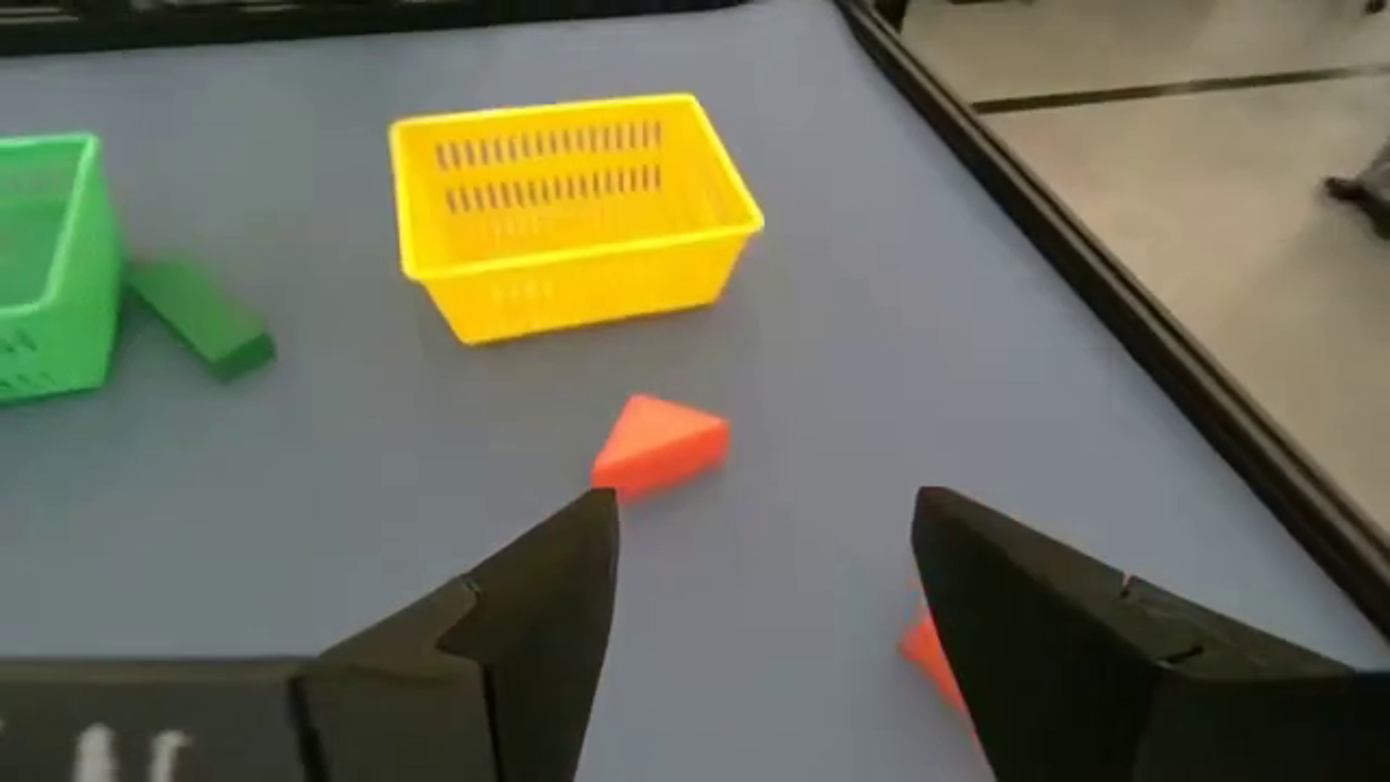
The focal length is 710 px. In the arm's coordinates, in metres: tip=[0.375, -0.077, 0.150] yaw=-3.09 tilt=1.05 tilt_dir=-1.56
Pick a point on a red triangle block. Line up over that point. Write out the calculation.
Red triangle block: pixel (656, 442)
Going straight down, the gripper lands at: (696, 756)
Error right in the image ≈ -0.017 m
Error up in the image ≈ 0.101 m
Image right, in the arm's axes = (cos(yaw), sin(yaw)) = (cos(-3.09), sin(-3.09)) = (-0.999, -0.052)
Image up, in the arm's axes = (-sin(yaw), cos(yaw)) = (0.052, -0.999)
Move = error right × image right + error up × image up = -0.017 × (-0.999, -0.052) + 0.101 × (0.052, -0.999) = (0.022, -0.100) m
New position = tip + move = (0.375, -0.077) + (0.022, -0.100) = (0.397, -0.177) m
Distance to move = √(0.022² + (-0.100)²) = 0.102 m
Lined up before the move (within 0.02 m)? 0.102 ≥ 0.02, so no
